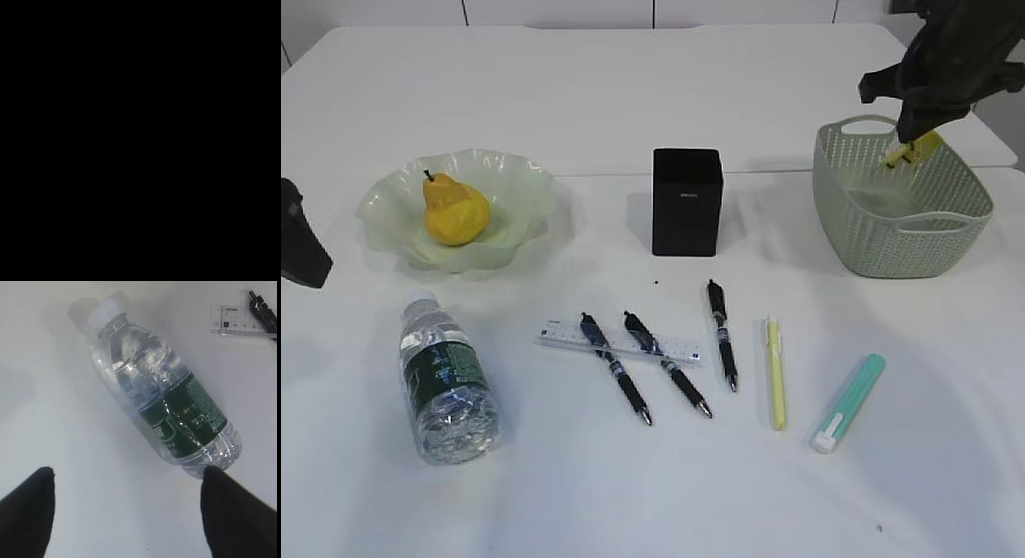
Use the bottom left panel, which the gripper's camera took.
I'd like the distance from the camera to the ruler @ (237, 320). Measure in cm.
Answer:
About 30.8 cm
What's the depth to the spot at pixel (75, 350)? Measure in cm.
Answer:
About 28.3 cm
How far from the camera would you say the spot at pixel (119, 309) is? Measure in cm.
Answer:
About 24.8 cm
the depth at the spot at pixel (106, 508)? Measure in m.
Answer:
About 0.293 m
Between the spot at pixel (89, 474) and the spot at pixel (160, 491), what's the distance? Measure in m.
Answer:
About 0.074 m
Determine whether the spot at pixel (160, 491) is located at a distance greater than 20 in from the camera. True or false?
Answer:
False
